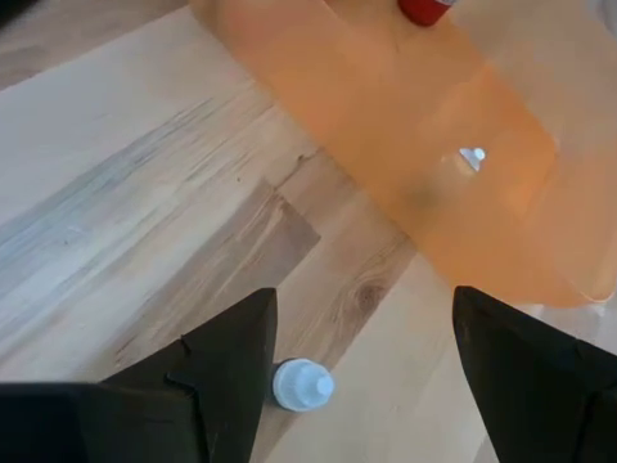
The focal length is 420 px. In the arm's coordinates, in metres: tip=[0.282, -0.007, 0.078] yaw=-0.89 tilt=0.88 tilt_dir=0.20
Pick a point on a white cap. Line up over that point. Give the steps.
White cap: at (300, 385)
Going straight down, the gripper lands at: (261, 347)
Offset right in the image ≈ 0.000 m
Offset up in the image ≈ -0.017 m
Image right, in the arm's axes = (cos(yaw), sin(yaw)) = (cos(-0.89), sin(-0.89)) = (0.629, -0.777)
Image up, in the arm's axes = (-sin(yaw), cos(yaw)) = (0.777, 0.629)
Move = offset right * image right + offset up * image up = 0.000 * (0.629, -0.777) + (-0.017) * (0.777, 0.629) = (-0.013, -0.011) m
Goal = tip + move = (0.282, -0.007) + (-0.013, -0.011) = (0.269, -0.018) m
Distance to move = sqrt((-0.013)^2 + (-0.011)^2) = 0.017 m
Lined up to begin with (within 0.02 m)? 0.017 < 0.02, so yes
